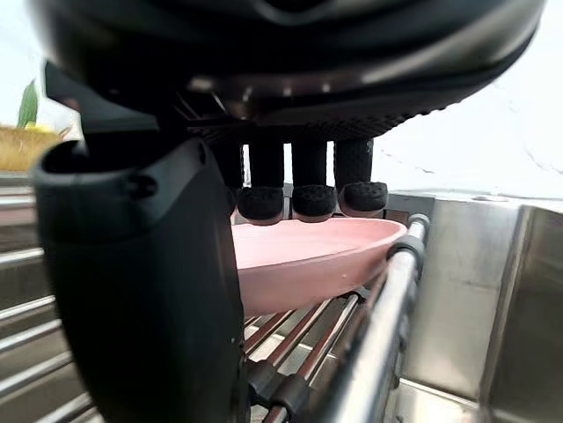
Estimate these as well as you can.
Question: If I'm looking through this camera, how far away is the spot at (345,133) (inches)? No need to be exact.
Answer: Depth: 3 inches.

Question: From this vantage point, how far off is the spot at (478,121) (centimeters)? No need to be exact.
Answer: I'd estimate 35 centimeters.

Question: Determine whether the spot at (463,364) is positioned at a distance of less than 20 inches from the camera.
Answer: yes

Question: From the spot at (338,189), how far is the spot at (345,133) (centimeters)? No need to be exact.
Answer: My estimate is 5 centimeters.

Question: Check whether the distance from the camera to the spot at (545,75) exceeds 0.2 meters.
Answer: yes

